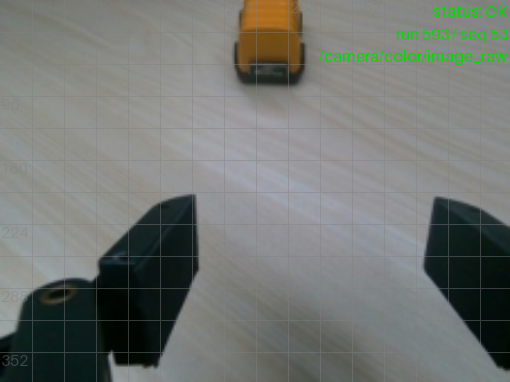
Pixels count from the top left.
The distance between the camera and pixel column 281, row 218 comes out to 154 mm.
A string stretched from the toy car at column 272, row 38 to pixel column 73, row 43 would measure 134 mm.
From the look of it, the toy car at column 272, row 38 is 181 mm from the camera.
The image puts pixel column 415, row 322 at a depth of 128 mm.
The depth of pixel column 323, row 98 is 195 mm.
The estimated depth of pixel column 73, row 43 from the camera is 229 mm.
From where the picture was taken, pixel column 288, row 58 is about 188 mm away.
